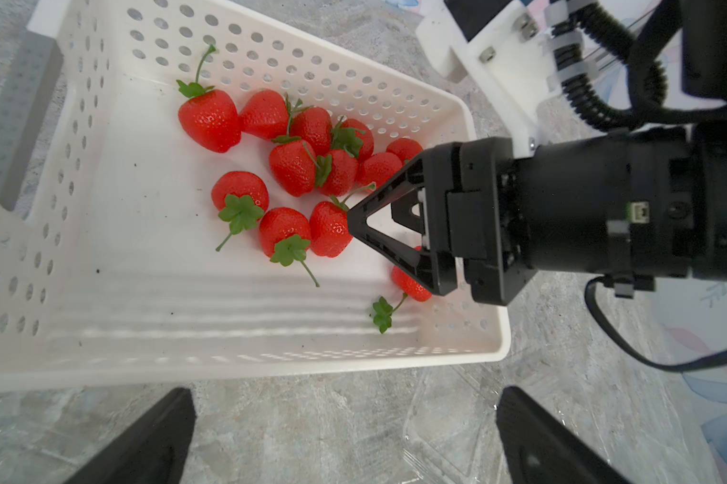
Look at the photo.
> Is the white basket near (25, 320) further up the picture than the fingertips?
Yes.
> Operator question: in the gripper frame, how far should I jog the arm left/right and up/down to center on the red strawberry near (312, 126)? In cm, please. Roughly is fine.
Shift 3 cm left and 3 cm up.
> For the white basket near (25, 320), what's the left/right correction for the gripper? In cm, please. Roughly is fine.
From here, 15 cm left.
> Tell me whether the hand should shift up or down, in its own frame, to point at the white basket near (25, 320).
Move down.
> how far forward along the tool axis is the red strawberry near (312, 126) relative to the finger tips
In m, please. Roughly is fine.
Something like 0.21 m.
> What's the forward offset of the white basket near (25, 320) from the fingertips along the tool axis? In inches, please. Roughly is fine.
It's 2 in.
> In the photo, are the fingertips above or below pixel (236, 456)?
In the photo, the fingertips are above pixel (236, 456).
